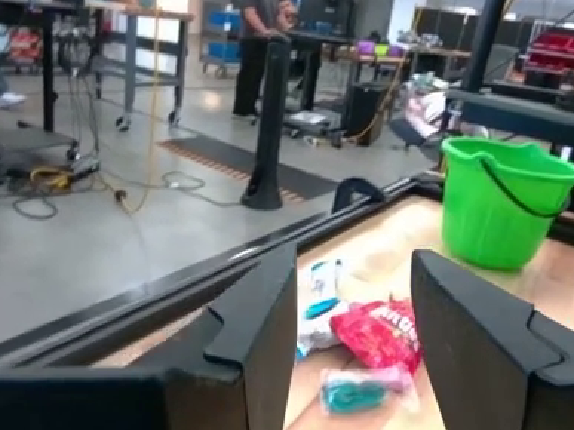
1. What's the sideways correction so the jaws line up with the red candy packet near (375, 329)?
(1) right: 39 mm (2) left: 39 mm
1
2. image from the wrist: is it up or down to get on the red candy packet near (375, 329)
(1) up (2) down
2
3. How far forward must the end effector still travel before its fingertips draw even with the red candy packet near (375, 329)?
(1) 462 mm (2) 224 mm
2
